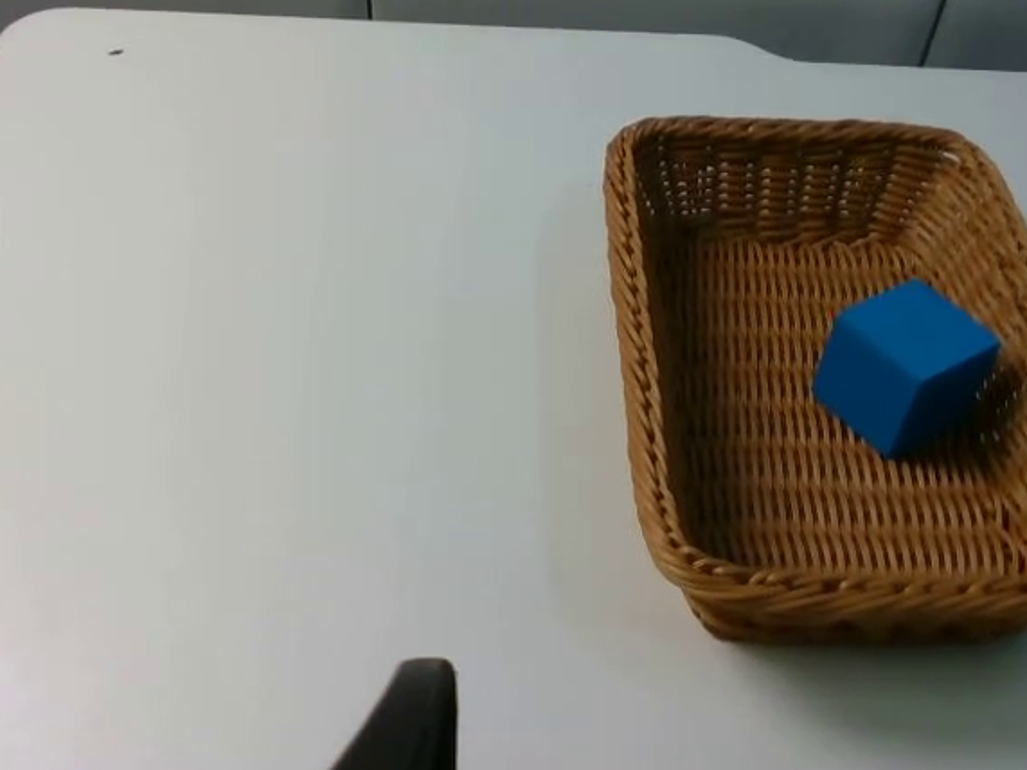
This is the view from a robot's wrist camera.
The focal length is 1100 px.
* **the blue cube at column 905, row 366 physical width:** 7.8 centimetres
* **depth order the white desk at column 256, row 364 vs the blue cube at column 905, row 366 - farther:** the white desk
